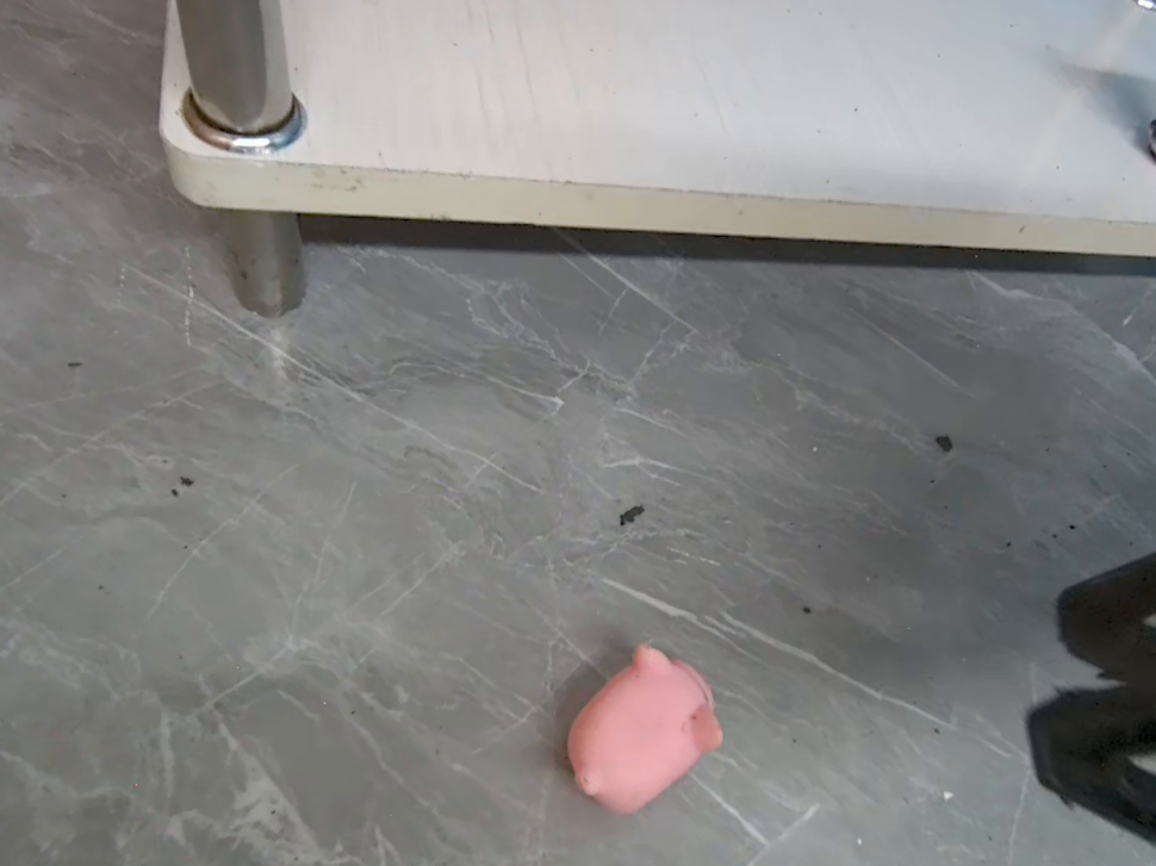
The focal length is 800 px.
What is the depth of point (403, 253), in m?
0.301
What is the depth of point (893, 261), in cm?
37.8
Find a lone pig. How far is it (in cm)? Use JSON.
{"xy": [645, 728], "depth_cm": 21.1}
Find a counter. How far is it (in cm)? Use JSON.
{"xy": [8, 546], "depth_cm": 21.5}
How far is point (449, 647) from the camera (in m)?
0.233
